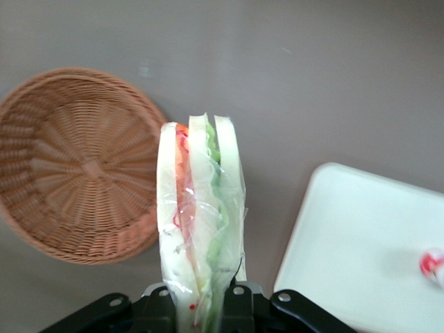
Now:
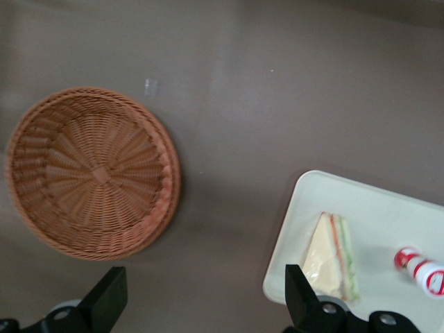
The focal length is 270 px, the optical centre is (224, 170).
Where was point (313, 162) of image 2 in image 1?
[331, 153]
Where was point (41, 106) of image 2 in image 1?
[22, 90]
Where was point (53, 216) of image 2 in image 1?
[41, 214]
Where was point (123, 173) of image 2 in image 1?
[118, 166]
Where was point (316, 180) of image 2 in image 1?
[333, 175]
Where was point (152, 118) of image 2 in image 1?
[150, 104]
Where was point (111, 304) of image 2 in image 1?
on the gripper
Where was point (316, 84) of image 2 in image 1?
[335, 66]
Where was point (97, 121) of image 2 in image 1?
[87, 108]
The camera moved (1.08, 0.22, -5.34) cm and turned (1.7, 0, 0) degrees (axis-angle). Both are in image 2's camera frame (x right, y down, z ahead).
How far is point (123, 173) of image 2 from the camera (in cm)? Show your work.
Same point in image 1: (118, 166)
Lens distortion: small
Corrected for the turn = (118, 166) rotated by (-1.7, 0, 0) degrees = (118, 174)
Parallax in x = 118 − 123 = -5 px, too small to triangulate
Estimated depth ≈ 49.7 cm
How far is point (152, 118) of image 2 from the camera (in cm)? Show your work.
Same point in image 1: (150, 104)
Lens distortion: small
Corrected for the turn = (150, 104) rotated by (-1.7, 0, 0) degrees = (151, 112)
Parallax in y = 112 − 118 = -6 px, too small to triangulate
Estimated depth ≈ 43.2 cm
